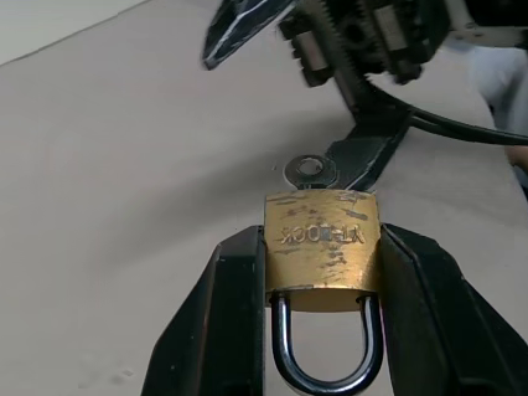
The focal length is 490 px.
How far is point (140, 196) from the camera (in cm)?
25.4
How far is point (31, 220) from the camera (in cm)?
22.4
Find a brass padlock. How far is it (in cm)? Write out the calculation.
Position in the image: (321, 231)
Endpoints: (322, 190), (322, 310)
Apparent size = 310 - 190 = 120 px
Actual size: about 2.4 cm
Distance from the camera = focal length * actual size / apparent size = 490 * 2.4 / 120 = 9.8 cm
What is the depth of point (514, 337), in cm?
6.6
